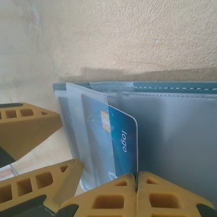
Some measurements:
Along where the gripper points, the separation between its tips and the credit card located at <124, 138> is 0.5 inches.
To center the credit card located at <124, 138> on the tool axis, the gripper moves 0.3 inches left and 0.7 inches up.
